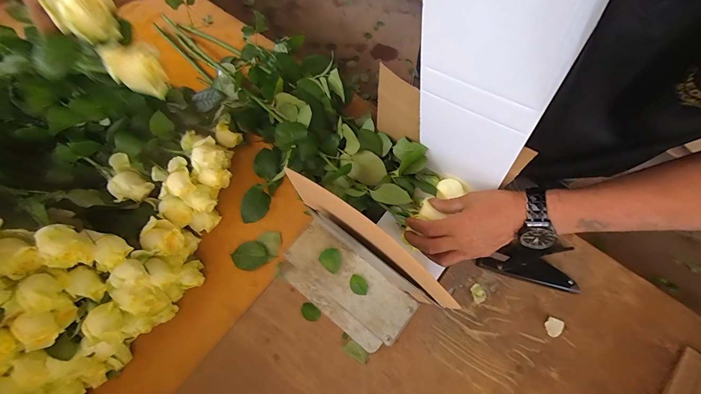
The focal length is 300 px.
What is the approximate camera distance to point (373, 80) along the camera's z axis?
148.5 centimetres

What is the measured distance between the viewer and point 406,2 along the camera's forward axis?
1.599 meters

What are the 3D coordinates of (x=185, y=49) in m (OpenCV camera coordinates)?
(-0.356, -0.317, 0.648)

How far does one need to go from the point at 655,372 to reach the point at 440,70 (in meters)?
0.555

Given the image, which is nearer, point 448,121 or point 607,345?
point 448,121

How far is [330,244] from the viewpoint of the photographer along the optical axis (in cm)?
50.4

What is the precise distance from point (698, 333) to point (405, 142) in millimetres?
524

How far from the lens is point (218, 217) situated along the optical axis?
53.1cm

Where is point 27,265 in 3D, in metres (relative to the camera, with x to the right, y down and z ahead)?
(-0.365, 0.077, 0.340)

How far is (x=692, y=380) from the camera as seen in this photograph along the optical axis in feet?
1.354

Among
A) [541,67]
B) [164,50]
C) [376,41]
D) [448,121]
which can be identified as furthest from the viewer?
[376,41]

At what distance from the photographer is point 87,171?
46.2 cm

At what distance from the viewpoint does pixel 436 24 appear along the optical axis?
0.254m

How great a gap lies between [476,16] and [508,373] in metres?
0.487

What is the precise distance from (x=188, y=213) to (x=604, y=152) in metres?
0.565

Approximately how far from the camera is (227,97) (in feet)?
1.974

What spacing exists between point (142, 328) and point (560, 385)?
609 mm

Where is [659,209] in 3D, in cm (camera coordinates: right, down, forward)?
(30.1, 1.2, 29.3)

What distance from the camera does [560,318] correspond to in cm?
47.2

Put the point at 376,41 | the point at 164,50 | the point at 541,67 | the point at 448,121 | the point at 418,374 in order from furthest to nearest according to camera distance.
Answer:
the point at 376,41 > the point at 164,50 > the point at 418,374 > the point at 448,121 > the point at 541,67

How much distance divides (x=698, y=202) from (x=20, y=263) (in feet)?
2.268

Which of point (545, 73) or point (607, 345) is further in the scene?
point (607, 345)

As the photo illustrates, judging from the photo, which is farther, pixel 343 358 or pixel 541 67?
pixel 343 358
